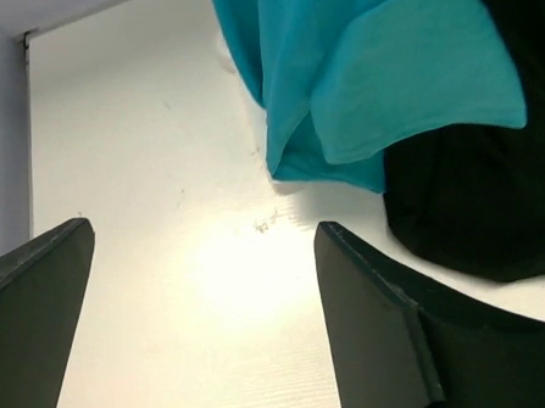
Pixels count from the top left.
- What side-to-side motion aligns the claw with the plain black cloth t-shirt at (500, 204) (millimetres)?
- Right by 249 mm.
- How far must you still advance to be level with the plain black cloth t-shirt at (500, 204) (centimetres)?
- Approx. 15.9 cm.
